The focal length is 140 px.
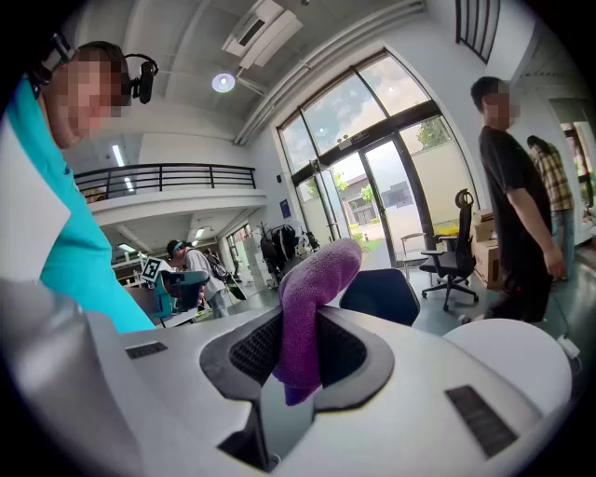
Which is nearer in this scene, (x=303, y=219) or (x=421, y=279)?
(x=421, y=279)

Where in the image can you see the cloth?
(312, 299)

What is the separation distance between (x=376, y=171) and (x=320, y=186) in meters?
1.12

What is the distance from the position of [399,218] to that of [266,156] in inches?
146.35

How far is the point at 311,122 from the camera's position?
9.775ft

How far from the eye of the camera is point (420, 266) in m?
1.29

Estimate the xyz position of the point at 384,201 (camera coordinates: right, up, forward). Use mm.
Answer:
(1577, 646, 2360)

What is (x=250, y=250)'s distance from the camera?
4309 mm

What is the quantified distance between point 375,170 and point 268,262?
9.884 feet

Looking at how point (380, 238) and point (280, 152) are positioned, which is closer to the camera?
point (380, 238)

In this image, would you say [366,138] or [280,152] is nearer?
[366,138]

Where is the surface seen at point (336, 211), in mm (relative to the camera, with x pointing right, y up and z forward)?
(748, 512, 2773)

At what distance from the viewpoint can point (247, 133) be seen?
3654 mm

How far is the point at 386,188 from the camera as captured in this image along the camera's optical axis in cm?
227.4

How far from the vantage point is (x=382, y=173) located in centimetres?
226.8

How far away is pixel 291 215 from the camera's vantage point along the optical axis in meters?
3.52

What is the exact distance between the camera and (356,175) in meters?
2.63

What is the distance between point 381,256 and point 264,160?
3.94 metres
